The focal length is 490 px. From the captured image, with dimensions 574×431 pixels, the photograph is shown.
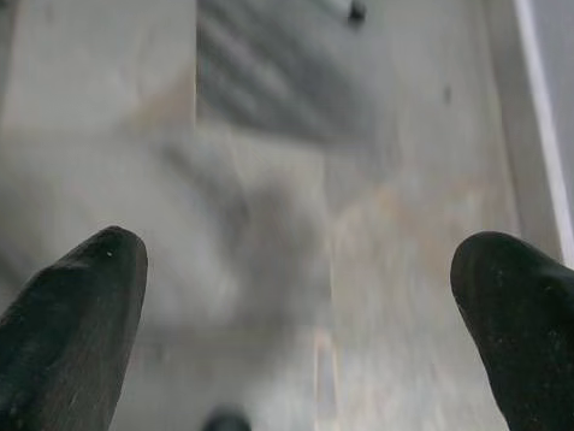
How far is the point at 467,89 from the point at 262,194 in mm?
382

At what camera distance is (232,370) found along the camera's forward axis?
25.08 inches

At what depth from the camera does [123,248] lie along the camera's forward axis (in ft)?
0.296

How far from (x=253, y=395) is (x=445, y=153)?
0.457 metres

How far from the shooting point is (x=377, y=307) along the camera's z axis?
68.0 cm

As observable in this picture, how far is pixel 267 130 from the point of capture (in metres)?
0.741

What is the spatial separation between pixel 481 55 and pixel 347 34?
0.746ft

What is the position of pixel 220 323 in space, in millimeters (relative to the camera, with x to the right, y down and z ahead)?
(-89, 143, 653)

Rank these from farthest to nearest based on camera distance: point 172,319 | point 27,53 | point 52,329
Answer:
point 27,53 → point 172,319 → point 52,329

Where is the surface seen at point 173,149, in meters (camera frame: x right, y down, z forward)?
(-0.167, -0.098, 0.718)

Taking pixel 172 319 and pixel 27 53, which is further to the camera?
pixel 27 53

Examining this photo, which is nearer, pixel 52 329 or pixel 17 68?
pixel 52 329

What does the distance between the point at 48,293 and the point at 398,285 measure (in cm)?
65.7

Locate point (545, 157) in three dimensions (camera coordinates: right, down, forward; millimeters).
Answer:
(359, -81, 691)

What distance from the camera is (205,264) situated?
2.210 ft

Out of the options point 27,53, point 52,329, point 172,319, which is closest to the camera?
point 52,329

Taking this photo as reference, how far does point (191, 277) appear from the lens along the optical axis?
0.666 meters

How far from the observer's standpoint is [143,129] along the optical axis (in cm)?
72.6

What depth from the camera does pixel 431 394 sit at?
65.5cm

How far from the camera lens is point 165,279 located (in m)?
0.663

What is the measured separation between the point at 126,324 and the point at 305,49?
30.09 inches

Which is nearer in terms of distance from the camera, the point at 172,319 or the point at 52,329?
the point at 52,329

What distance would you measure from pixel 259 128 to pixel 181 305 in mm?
286
